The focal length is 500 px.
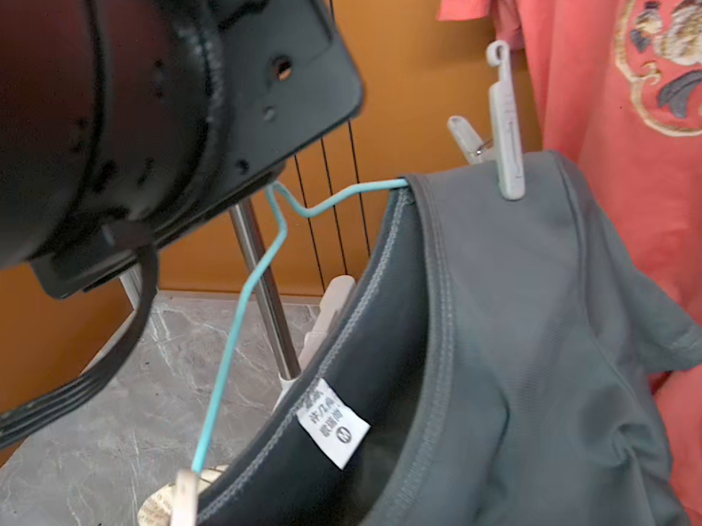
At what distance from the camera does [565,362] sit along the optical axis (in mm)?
293

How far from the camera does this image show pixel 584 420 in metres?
0.288

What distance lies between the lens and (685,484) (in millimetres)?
424

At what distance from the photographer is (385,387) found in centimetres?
25.3

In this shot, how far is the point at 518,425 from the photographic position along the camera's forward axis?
0.261m

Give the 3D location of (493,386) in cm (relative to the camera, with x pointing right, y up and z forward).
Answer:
(5.9, -5.3, 25.3)

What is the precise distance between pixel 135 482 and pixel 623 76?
0.519 m

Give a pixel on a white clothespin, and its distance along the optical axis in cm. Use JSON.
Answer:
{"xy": [505, 128], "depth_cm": 30.9}

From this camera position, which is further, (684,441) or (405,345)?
(684,441)

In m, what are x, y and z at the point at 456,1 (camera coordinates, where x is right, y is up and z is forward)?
(0.072, 0.188, 0.447)

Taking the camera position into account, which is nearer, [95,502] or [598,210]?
[598,210]

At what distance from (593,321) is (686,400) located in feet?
0.454

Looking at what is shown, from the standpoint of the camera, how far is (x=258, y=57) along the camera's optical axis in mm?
114

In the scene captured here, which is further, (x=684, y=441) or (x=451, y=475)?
(x=684, y=441)

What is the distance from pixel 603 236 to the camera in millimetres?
355

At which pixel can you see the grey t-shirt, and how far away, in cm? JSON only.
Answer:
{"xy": [537, 483], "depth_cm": 26.8}

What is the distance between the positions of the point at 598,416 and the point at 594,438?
11 millimetres

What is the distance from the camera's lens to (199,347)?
2.213 ft

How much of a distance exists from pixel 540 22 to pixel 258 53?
361mm
